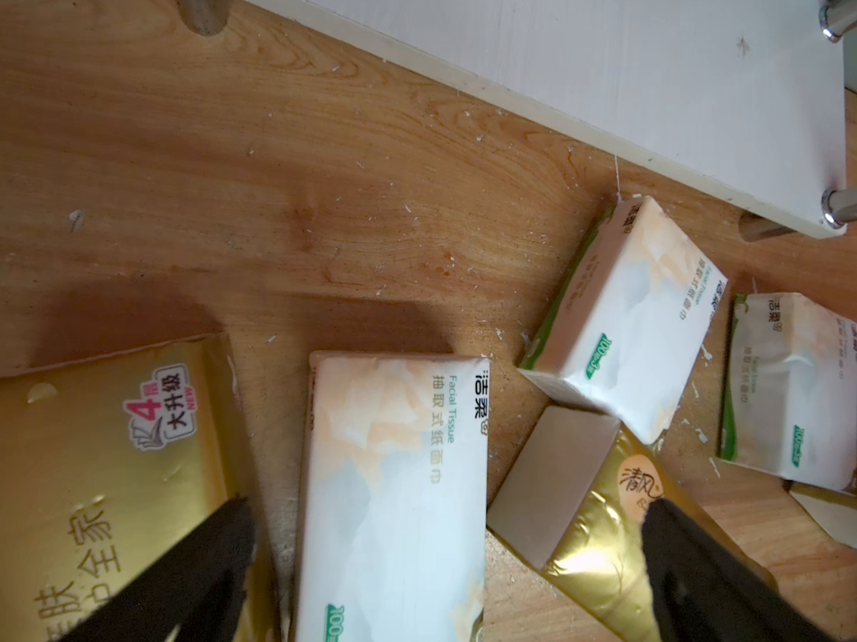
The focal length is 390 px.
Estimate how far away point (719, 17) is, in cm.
28.2
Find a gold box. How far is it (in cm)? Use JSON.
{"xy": [56, 471], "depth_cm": 12.3}
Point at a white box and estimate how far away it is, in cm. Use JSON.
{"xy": [391, 502], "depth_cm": 17.7}
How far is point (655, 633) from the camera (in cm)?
19.9
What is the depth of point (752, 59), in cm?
29.1
